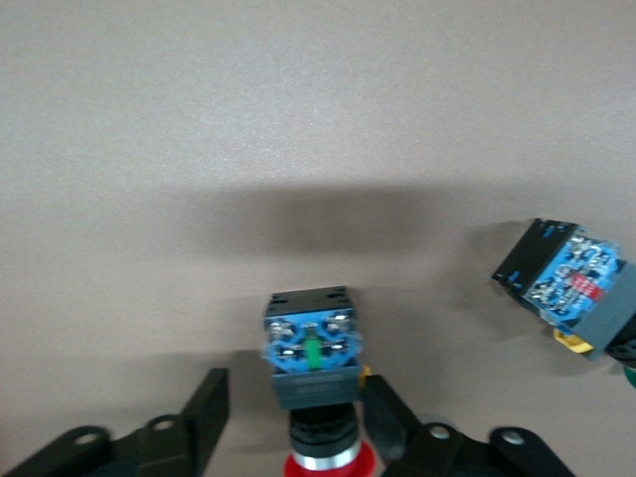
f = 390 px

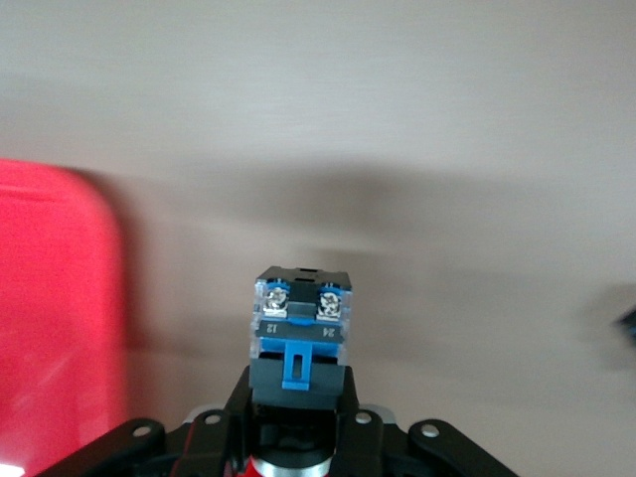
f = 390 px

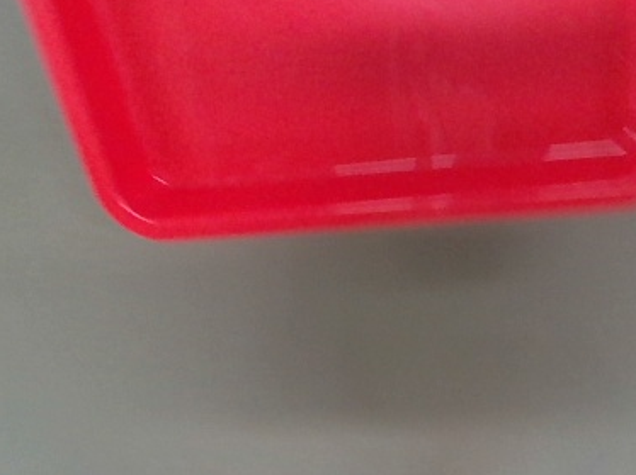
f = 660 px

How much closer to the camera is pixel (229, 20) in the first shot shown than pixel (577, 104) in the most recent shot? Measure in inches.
7.9
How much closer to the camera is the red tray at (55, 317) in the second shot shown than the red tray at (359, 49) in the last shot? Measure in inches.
5.3
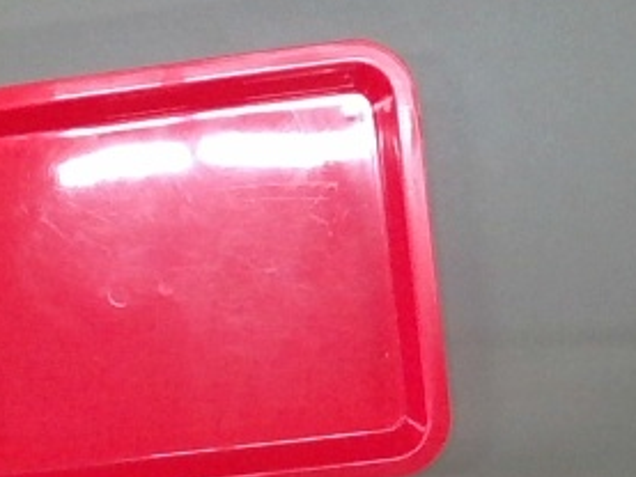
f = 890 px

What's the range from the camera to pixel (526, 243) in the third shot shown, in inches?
15.5
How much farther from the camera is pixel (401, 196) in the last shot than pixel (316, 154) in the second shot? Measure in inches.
13.8
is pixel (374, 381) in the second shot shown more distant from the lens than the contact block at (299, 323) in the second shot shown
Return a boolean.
true
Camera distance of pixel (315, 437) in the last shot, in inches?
22.1
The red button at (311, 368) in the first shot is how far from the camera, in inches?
5.7
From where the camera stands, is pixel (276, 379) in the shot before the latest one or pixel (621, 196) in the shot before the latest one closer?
pixel (621, 196) in the shot before the latest one
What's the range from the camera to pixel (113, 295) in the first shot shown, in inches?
6.7
